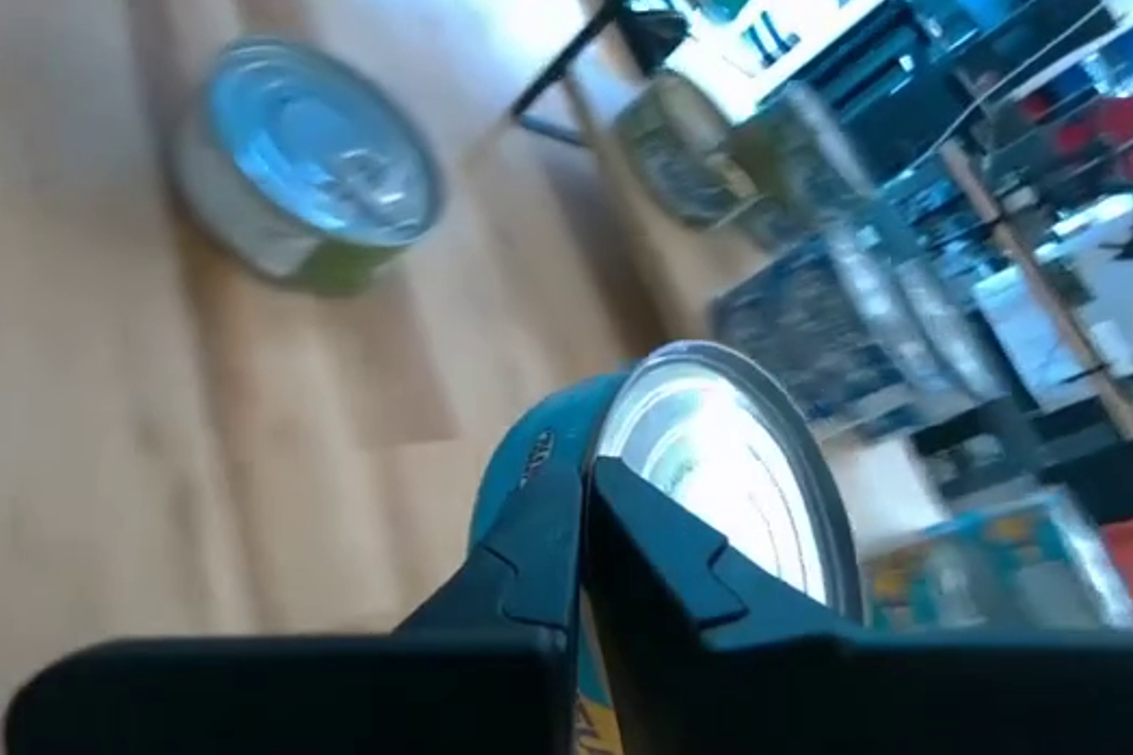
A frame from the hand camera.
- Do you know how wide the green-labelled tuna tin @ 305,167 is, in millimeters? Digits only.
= 75
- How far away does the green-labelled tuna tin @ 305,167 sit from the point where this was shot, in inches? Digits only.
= 8.7
